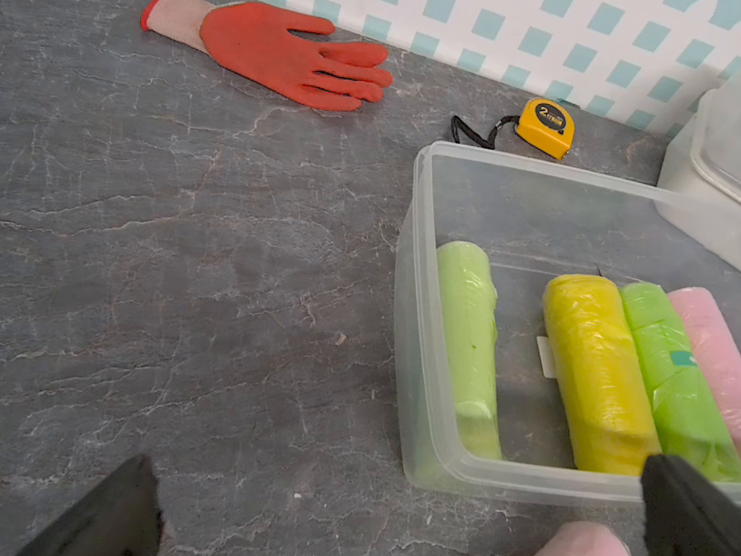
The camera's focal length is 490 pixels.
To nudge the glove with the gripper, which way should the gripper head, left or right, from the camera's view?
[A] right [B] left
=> [B] left
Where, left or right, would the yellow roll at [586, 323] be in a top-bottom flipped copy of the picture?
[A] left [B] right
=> [B] right
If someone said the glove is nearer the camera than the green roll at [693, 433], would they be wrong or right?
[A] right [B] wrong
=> [B] wrong
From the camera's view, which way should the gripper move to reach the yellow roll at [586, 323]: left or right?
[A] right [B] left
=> [A] right
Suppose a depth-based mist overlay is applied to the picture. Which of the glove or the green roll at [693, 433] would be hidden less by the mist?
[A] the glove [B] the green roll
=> [B] the green roll
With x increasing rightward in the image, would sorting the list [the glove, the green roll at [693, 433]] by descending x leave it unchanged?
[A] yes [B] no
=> [B] no
